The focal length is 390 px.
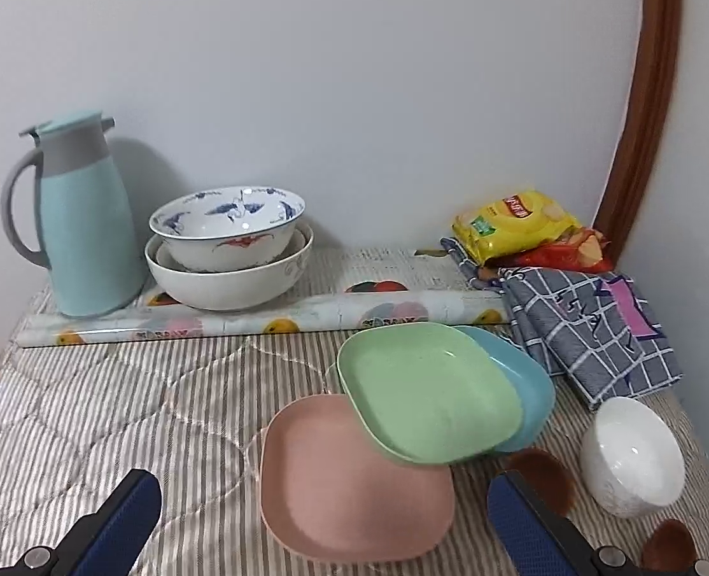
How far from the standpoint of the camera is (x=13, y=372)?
315 millimetres

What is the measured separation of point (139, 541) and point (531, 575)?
102 mm

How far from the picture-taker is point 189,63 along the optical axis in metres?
0.404

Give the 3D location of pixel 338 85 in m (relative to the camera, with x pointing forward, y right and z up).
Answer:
(0.468, -0.015, 0.269)

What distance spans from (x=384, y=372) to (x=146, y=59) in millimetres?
467

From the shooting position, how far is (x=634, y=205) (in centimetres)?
59.7

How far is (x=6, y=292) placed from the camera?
18.56 inches

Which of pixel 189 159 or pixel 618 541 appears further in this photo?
pixel 189 159

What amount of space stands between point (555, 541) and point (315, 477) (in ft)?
0.791

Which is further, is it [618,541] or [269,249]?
[269,249]

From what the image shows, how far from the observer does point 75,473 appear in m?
0.242

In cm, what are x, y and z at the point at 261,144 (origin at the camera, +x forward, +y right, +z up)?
(48.9, -11.8, 19.5)

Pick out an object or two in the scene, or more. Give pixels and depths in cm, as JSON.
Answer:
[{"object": "rolled sheet", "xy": [262, 317], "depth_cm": 40.0}, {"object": "blue plate", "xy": [526, 384], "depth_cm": 37.2}, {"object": "pink plate", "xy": [354, 492], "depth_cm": 26.8}, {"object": "checked cloth", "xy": [596, 327], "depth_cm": 43.3}, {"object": "teal jug", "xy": [84, 219], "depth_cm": 34.8}, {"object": "green plate", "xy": [428, 394], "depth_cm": 32.0}]

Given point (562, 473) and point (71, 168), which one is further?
point (71, 168)

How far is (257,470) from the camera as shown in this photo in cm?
27.8

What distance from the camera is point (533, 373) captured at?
375 millimetres

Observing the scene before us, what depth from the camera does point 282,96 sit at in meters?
0.461

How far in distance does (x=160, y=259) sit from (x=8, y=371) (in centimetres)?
23.2
